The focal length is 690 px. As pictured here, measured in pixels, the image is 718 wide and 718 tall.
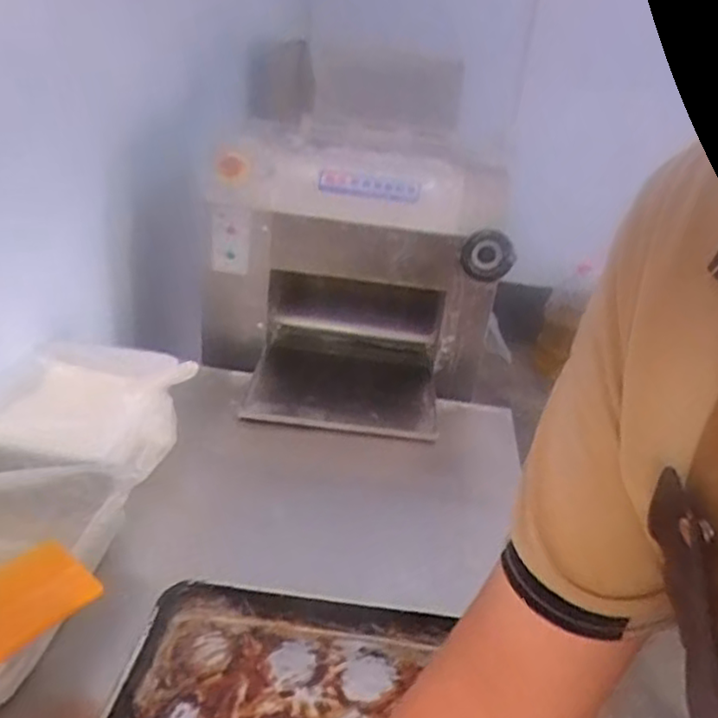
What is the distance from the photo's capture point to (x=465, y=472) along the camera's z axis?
4.135 ft

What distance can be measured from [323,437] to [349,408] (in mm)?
95

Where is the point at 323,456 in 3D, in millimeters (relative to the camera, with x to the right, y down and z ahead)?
(-61, 170, 1206)

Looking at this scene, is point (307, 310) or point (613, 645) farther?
point (307, 310)

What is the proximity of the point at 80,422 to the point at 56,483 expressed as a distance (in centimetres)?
16.3

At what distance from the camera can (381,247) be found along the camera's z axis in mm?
1345

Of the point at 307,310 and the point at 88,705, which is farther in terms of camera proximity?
the point at 307,310

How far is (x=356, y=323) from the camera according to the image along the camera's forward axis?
5.083 ft

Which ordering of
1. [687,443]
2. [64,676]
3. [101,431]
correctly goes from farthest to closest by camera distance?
[101,431]
[64,676]
[687,443]

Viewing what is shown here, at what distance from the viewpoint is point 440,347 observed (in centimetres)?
139.8

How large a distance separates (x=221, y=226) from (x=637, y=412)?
3.589 ft

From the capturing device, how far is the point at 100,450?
93.5 cm

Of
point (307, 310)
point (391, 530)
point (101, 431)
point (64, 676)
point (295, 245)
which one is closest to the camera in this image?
point (64, 676)

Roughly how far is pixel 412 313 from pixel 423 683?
48.10 inches

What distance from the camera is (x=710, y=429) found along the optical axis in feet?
0.848

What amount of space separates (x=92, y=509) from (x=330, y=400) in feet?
1.829

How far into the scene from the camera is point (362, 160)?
52.92 inches

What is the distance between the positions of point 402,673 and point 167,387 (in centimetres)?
55.7

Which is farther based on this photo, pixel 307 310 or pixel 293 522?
pixel 307 310

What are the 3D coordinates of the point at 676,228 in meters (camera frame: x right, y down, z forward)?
(0.126, -0.052, 0.274)

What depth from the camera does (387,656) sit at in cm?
78.2

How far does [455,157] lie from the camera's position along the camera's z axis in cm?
142.4

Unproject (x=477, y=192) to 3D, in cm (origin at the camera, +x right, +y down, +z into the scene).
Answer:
(22.9, -32.0, 133.0)
